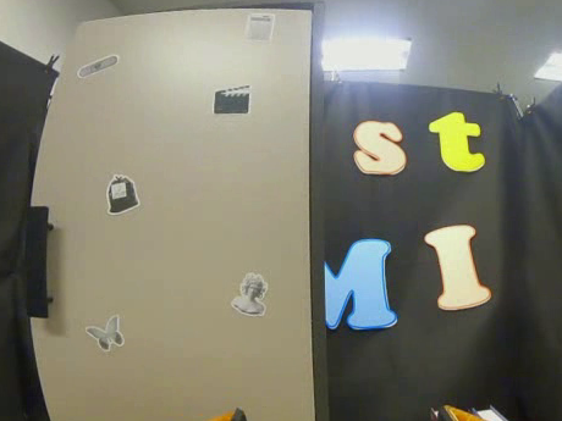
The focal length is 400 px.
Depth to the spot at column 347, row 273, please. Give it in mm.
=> Approx. 1102 mm
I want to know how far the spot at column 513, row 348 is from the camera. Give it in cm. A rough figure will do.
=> Approx. 92 cm
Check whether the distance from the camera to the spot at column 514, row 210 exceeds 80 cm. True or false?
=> True
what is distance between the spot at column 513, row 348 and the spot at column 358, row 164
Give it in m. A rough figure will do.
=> Approx. 0.82 m
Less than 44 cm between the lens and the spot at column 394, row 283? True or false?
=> False
